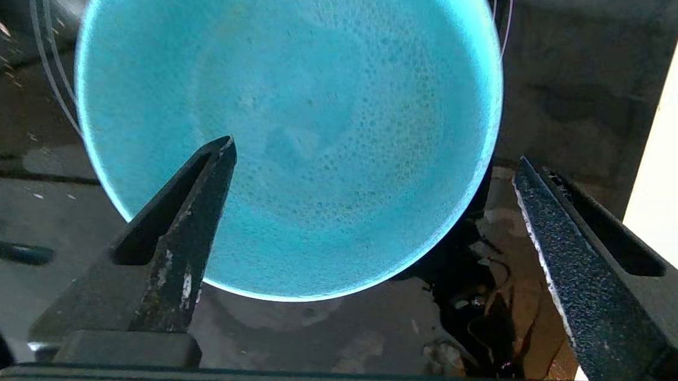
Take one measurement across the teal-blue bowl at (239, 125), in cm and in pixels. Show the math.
Physical size ~ 11.4 cm
Edges: (80, 125), (499, 125)
Apparent size = 499 - 80 = 419 px
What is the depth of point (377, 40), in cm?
14.2
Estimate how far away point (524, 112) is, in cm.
14.8
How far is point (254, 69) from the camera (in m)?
0.15
